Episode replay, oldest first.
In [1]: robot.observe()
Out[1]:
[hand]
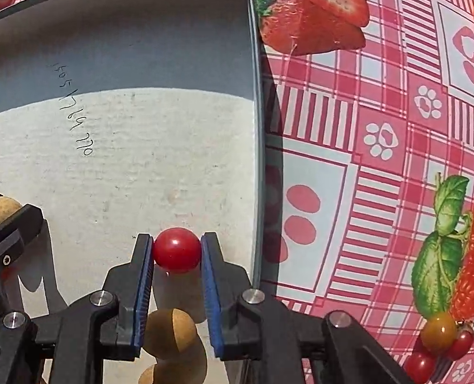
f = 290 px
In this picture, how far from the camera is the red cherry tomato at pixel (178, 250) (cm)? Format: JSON {"answer_cm": 11.0}
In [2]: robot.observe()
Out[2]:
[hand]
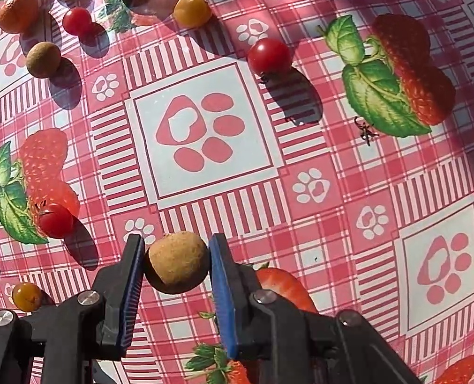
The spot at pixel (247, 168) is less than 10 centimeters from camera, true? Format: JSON {"answer": false}
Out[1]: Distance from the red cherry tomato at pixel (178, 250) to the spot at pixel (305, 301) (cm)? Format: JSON {"answer_cm": 6.8}
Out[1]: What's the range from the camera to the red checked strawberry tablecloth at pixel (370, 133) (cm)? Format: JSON {"answer_cm": 12.9}
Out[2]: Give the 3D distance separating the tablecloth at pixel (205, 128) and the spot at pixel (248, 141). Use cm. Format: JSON {"answer_cm": 2.4}
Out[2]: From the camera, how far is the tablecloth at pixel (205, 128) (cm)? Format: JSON {"answer_cm": 15.3}
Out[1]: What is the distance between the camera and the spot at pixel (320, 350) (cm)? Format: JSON {"answer_cm": 7.2}
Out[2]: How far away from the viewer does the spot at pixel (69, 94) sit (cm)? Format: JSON {"answer_cm": 16.1}
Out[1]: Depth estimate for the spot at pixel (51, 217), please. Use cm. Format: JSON {"answer_cm": 13.3}
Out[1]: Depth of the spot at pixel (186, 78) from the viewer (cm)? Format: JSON {"answer_cm": 12.8}
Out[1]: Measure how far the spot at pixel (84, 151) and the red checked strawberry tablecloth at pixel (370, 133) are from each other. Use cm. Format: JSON {"answer_cm": 14.4}
